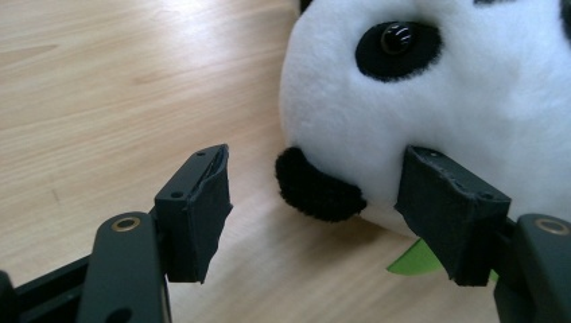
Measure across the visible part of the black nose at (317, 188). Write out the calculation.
Physical size ≈ 1.6 cm
Edges: (302, 211), (326, 175)
Size in the image = √((326 − 302)² + (211 − 175)²) = 43 px
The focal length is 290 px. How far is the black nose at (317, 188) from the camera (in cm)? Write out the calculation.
Depth = focal length × physical size / size in the image = 290 × 1.6 / 43 = 10.8 cm
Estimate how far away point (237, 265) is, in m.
0.136
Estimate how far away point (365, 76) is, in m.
0.097
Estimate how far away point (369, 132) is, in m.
0.098
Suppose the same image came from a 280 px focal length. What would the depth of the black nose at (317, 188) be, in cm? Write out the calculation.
Depth = focal length × physical size / size in the image = 280 × 1.6 / 43 = 10.4 cm
